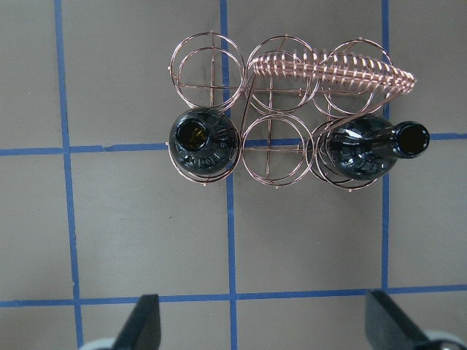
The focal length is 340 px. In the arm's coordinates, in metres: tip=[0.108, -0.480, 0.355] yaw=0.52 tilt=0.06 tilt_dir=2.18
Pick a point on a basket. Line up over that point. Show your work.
Basket: pixel (274, 123)
Spot straight below the gripper: (245, 205)
Error right in the image: about 0.046 m
Error up in the image: about 0.124 m
Image right, in the arm's axes = (cos(yaw), sin(yaw)) = (cos(0.52), sin(0.52)) = (0.868, 0.497)
Image up, in the arm's axes = (-sin(yaw), cos(yaw)) = (-0.497, 0.868)
Move = error right * image right + error up * image up = 0.046 * (0.868, 0.497) + 0.124 * (-0.497, 0.868) = (-0.022, 0.130) m
Target = tip + move = (0.108, -0.480) + (-0.022, 0.130) = (0.086, -0.350) m
Length of the move = sqrt((-0.022)^2 + 0.130^2) = 0.132 m
Already lined up (within 0.02 m)? 0.132 >= 0.02, so no
